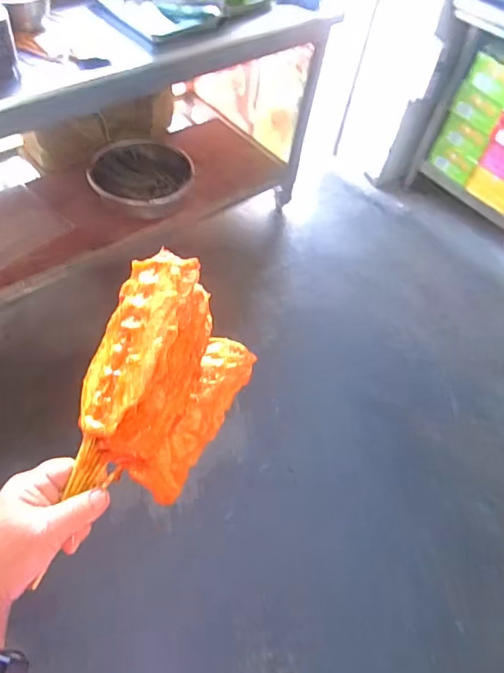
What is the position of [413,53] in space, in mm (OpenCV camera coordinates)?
(617, -1095, 2095)

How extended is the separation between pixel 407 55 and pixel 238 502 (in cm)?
183.5

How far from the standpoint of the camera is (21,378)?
1615mm

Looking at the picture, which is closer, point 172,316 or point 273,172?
point 172,316

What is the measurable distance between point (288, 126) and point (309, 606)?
1683mm

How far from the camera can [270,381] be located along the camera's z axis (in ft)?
5.591

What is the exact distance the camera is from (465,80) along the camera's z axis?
6.739ft

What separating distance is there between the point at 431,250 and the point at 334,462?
1076mm

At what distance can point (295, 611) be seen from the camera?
128.5cm

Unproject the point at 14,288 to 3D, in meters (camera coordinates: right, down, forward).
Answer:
(-0.776, -0.155, 1.586)

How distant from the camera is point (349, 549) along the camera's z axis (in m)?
1.437

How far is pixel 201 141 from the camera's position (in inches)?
87.33

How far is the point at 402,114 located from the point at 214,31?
1084mm

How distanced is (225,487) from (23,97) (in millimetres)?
1166

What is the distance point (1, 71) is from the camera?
1.173 metres

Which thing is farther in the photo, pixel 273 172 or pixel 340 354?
pixel 273 172

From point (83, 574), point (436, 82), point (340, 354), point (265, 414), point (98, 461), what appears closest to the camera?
point (98, 461)

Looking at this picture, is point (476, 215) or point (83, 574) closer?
point (83, 574)

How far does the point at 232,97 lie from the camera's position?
2.363 meters

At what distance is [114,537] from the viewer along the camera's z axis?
1.316m

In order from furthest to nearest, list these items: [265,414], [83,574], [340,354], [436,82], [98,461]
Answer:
1. [436,82]
2. [340,354]
3. [265,414]
4. [83,574]
5. [98,461]

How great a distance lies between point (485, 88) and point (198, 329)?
2040 millimetres

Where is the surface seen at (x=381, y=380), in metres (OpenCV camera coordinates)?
(0.442, 0.157, 1.835)
